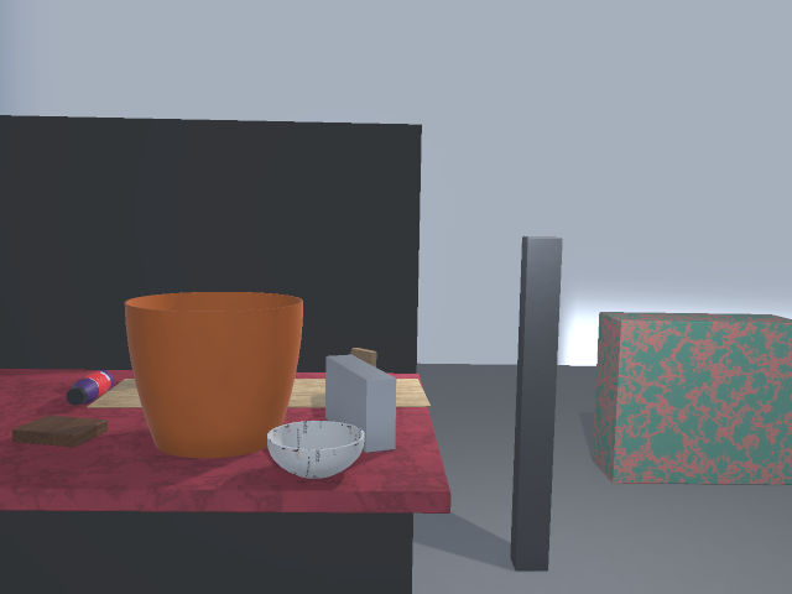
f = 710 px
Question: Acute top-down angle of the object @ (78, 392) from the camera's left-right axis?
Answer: 89°

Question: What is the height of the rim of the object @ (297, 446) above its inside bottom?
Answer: 4.1 cm

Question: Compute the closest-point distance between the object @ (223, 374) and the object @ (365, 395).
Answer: 6.7 cm

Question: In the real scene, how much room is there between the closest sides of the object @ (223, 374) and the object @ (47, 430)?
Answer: 7.9 cm

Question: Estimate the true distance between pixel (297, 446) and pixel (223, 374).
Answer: 14.5 cm

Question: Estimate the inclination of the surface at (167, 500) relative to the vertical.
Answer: 0°

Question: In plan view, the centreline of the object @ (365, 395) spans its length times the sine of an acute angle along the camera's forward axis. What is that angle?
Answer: 67°

